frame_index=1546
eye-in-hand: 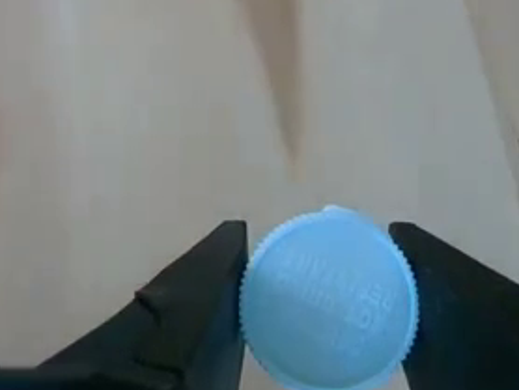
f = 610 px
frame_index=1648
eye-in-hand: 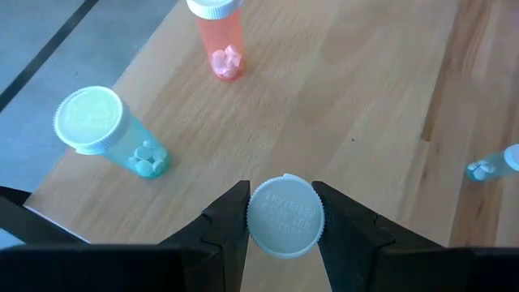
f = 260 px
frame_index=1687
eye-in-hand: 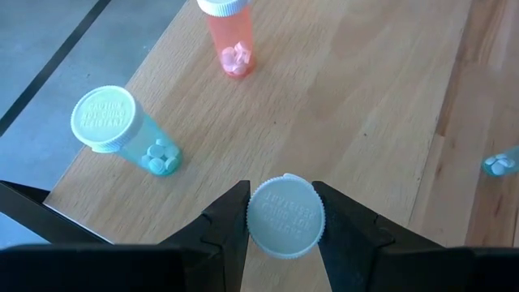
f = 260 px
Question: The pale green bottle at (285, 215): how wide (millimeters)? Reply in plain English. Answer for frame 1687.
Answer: Best guess: 25 mm.

